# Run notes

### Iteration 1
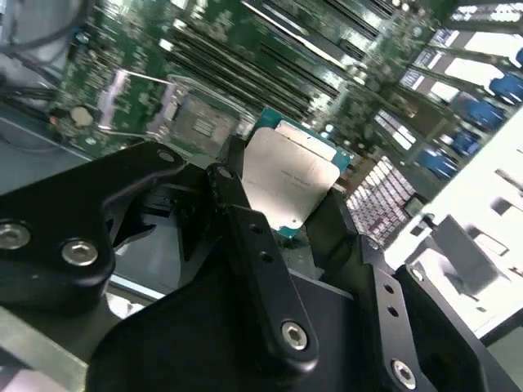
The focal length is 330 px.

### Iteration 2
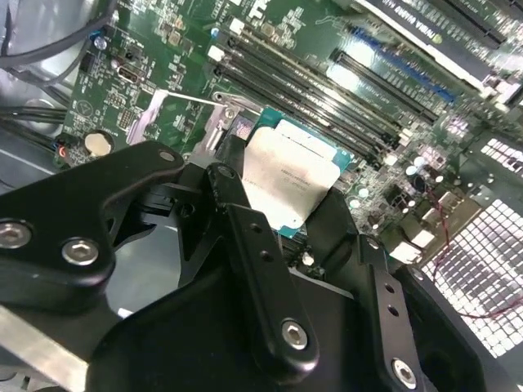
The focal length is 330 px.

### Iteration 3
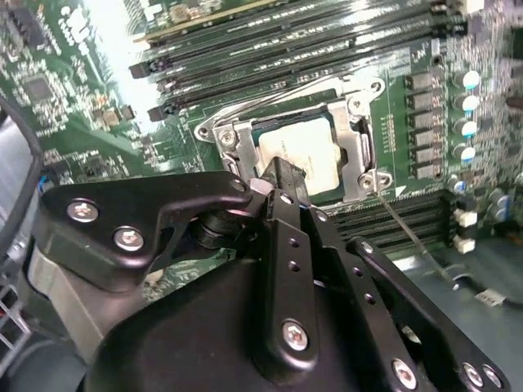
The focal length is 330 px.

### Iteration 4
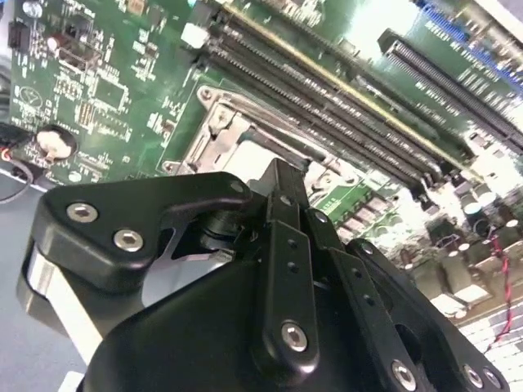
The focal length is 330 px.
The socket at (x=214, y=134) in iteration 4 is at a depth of 180 mm.
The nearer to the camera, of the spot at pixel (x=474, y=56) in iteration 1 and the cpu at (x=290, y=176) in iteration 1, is the cpu at (x=290, y=176) in iteration 1.
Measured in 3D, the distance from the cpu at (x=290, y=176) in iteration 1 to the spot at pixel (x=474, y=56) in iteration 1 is 189 mm.
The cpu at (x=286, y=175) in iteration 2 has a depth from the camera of 145 mm.
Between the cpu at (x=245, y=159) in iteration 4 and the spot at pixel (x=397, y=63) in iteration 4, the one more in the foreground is the spot at pixel (x=397, y=63) in iteration 4.
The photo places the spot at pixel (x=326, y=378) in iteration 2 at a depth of 66 mm.
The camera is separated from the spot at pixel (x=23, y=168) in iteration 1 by 290 mm.
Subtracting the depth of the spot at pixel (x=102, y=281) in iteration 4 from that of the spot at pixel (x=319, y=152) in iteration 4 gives 112 mm.
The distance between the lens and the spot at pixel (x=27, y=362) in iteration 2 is 55 mm.
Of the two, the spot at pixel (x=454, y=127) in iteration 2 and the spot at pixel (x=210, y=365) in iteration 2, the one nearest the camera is the spot at pixel (x=210, y=365) in iteration 2.
